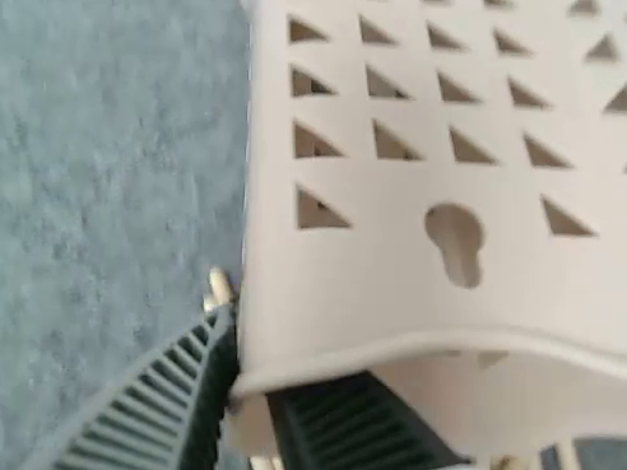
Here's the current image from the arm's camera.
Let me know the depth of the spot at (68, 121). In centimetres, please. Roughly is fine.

23 centimetres.

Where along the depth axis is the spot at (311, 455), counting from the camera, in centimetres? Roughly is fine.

9 centimetres.

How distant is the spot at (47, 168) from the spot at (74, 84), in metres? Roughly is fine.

0.04 metres.

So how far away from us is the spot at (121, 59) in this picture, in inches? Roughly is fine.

10 inches.

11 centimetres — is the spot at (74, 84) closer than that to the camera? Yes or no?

No.

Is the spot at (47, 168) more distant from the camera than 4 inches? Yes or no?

Yes.

